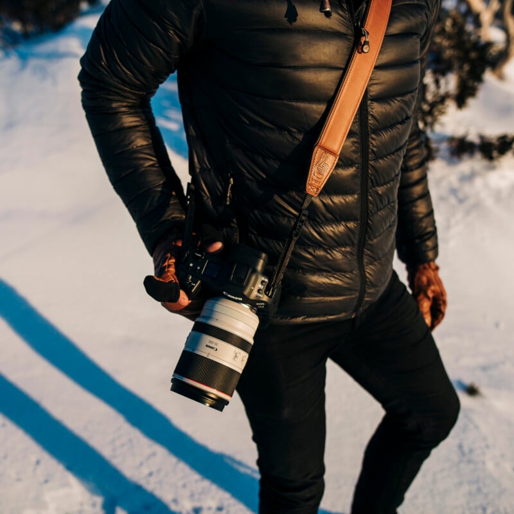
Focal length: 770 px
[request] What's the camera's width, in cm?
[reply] 12.9 cm
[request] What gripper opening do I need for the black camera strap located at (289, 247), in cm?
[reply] 1.3 cm
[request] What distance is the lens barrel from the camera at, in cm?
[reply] 108.0 cm
